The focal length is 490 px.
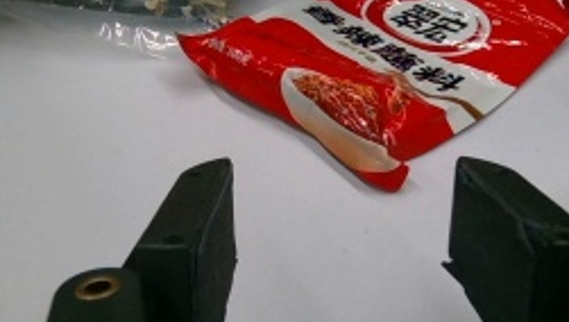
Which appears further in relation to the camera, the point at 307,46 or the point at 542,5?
the point at 542,5

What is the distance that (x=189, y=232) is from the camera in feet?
0.242

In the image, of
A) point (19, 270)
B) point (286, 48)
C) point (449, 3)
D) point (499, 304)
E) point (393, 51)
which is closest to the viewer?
point (499, 304)

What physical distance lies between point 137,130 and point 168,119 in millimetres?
17

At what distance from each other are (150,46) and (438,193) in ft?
0.620

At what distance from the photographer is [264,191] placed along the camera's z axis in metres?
0.218

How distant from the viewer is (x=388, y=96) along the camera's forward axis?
22.9 cm

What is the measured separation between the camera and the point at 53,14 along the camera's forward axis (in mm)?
311

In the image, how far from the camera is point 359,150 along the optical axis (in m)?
0.215

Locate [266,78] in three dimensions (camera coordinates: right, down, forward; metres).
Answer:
(-0.009, -0.041, 0.246)

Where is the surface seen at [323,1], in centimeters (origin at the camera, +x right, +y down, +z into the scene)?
(2.6, -10.8, 33.2)

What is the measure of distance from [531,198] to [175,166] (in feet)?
0.576

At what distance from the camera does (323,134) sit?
229 mm

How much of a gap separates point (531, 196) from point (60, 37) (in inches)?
12.13

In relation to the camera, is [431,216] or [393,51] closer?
[431,216]

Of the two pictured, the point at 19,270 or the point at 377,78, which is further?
the point at 377,78

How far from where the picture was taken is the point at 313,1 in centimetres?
33.4

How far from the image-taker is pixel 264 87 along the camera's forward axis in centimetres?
24.8

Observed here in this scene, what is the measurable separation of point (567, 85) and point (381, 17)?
4.78 inches

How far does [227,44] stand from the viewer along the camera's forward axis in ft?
0.859

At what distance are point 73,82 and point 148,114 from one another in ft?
0.185

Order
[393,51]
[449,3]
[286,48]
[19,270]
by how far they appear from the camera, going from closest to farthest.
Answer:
[19,270], [286,48], [393,51], [449,3]

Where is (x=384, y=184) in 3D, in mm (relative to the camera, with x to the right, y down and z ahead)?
(43, 10, 212)
